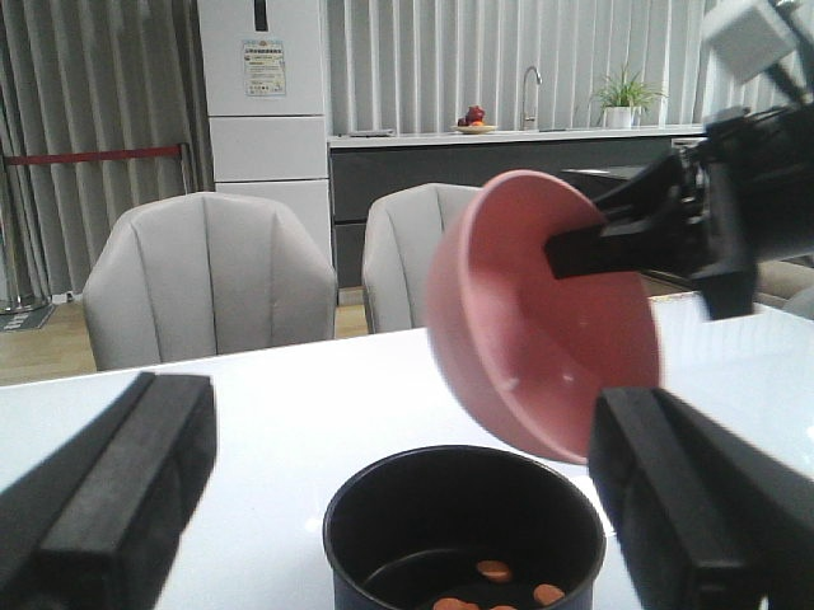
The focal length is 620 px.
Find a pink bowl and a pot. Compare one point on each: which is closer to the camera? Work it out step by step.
Pink bowl: at (529, 343), depth ≈ 31.8 cm
Pot: at (413, 521), depth ≈ 46.1 cm
Compare the depths: 31.8 < 46.1
Closer to the camera: pink bowl
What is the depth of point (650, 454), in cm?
9.0
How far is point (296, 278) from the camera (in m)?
1.30
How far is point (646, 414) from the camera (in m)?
0.10
